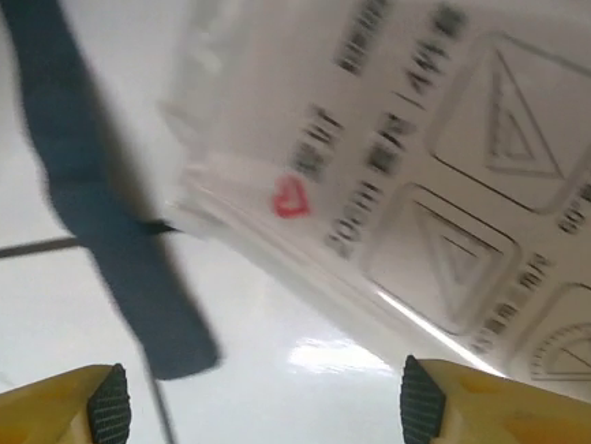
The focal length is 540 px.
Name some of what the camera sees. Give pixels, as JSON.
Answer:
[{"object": "clear plastic geometry case", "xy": [430, 172]}]

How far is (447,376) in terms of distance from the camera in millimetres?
84

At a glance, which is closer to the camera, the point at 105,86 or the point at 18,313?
the point at 105,86

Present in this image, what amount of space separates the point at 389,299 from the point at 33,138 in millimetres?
118

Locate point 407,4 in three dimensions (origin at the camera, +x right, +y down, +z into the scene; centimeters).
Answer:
(2.2, -4.2, 10.4)

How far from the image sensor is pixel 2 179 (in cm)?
17.6

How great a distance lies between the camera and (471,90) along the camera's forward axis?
0.338ft

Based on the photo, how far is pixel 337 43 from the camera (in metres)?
0.11

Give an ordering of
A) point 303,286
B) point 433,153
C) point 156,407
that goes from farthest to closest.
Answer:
point 156,407, point 303,286, point 433,153

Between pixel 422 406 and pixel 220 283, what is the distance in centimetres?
7.0

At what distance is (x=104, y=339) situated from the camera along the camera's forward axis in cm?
17.1

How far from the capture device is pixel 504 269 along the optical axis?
11.0 centimetres

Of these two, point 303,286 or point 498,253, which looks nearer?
point 498,253

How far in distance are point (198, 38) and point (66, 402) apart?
3.45 inches

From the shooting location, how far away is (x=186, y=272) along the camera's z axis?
5.79 inches

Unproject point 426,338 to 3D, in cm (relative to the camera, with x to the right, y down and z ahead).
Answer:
(2.8, 2.5, 11.9)

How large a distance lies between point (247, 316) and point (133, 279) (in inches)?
1.53

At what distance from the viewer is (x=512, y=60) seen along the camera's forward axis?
0.323ft
